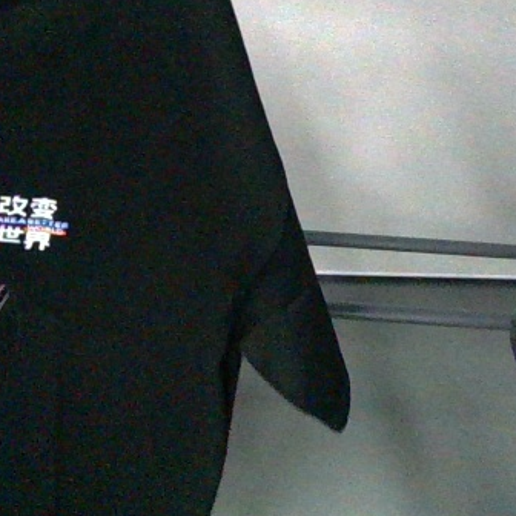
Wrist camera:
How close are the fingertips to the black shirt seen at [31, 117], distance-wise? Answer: It's 229 mm.
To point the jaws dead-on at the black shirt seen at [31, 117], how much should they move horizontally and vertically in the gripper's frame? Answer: Shift 95 mm left and 49 mm down.
